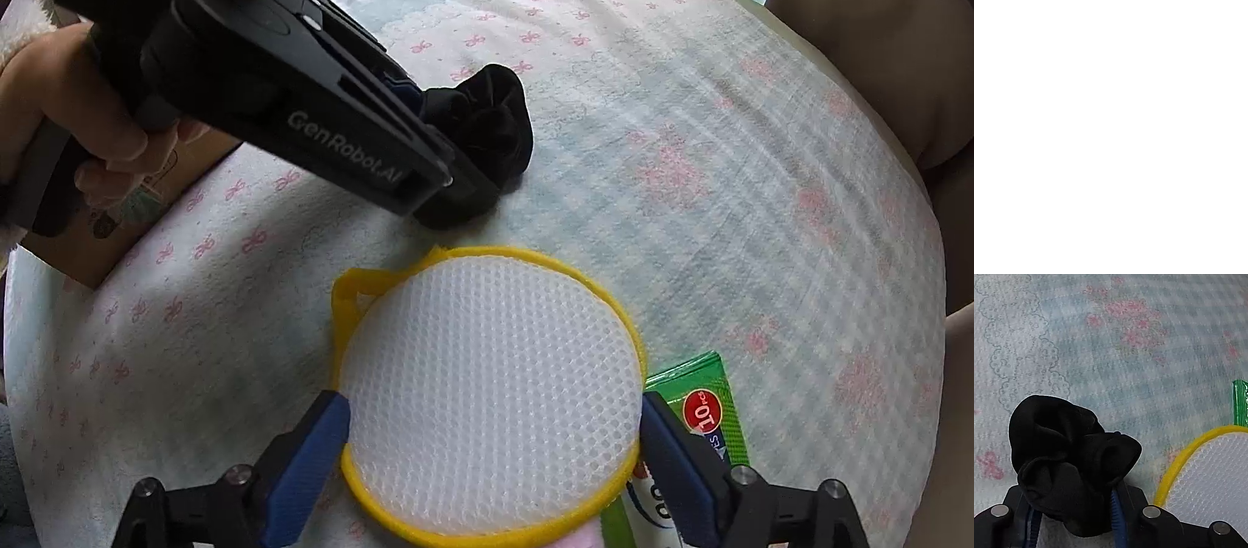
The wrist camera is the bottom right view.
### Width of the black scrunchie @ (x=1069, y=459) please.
4.7 centimeters

